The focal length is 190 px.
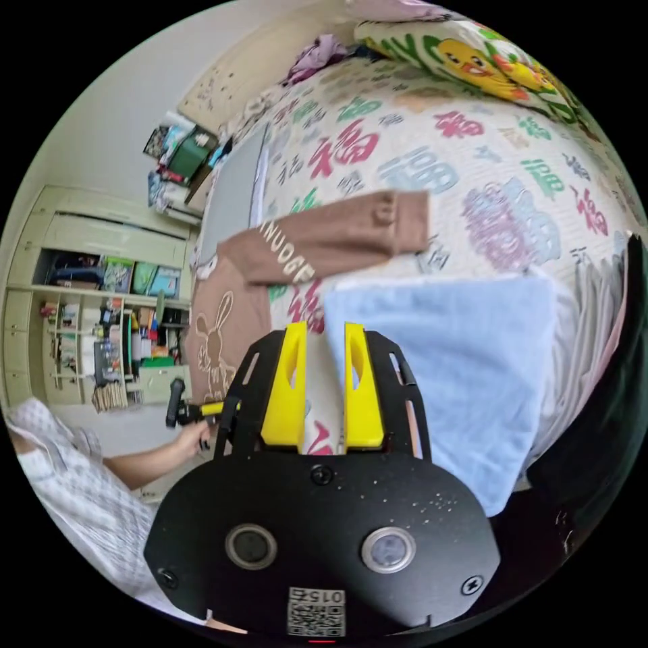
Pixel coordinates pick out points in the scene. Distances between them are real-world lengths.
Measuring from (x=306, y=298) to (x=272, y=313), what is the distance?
0.12 meters

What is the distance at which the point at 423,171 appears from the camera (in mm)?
237

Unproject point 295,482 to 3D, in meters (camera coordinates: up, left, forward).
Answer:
(-0.042, 0.008, 0.042)

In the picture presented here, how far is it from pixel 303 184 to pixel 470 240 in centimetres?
41.4

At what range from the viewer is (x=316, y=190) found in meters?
0.38

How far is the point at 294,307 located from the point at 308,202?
253 mm

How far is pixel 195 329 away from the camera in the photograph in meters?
0.70

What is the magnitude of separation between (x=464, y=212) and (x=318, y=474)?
1.115ft

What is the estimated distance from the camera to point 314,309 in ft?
1.26

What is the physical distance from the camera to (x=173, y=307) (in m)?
1.87

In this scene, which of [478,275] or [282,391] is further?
[478,275]

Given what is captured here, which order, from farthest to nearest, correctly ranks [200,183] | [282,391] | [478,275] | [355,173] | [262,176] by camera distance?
1. [200,183]
2. [262,176]
3. [355,173]
4. [478,275]
5. [282,391]

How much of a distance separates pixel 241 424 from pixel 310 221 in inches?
15.77

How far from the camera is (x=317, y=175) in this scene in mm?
377

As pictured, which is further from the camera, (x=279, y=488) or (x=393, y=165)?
(x=393, y=165)

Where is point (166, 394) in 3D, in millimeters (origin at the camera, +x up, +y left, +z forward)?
(-773, 1918, 1726)

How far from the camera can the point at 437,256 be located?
23.3 cm

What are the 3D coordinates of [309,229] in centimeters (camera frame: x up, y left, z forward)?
(21.0, 3.5, 36.6)

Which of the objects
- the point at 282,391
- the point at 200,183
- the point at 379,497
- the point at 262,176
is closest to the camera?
the point at 379,497

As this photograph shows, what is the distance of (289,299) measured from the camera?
428 mm

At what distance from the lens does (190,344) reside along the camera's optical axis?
2.433ft

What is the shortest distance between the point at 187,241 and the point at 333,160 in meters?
2.67

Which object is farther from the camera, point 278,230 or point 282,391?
point 278,230
